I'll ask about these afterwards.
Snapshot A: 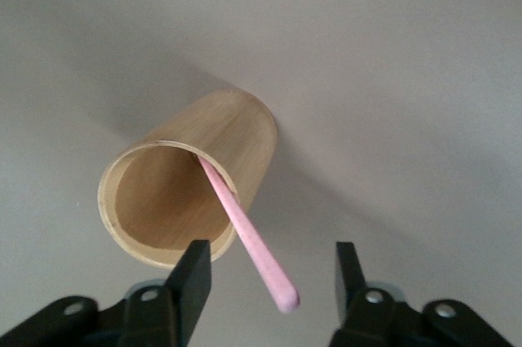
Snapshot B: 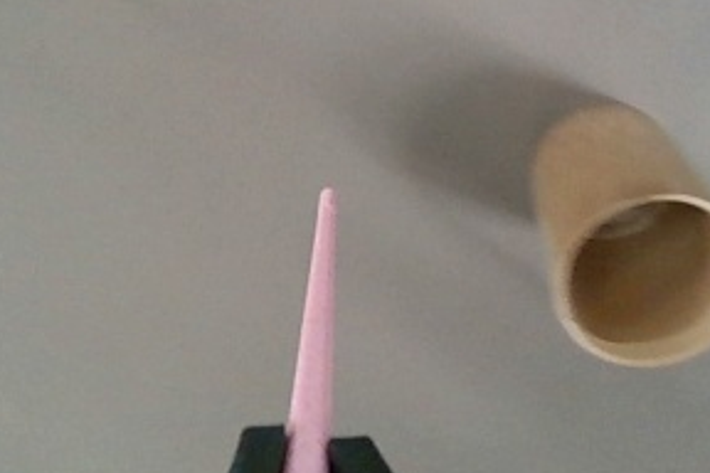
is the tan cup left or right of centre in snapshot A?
left
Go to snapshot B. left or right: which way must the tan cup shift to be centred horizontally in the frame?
left
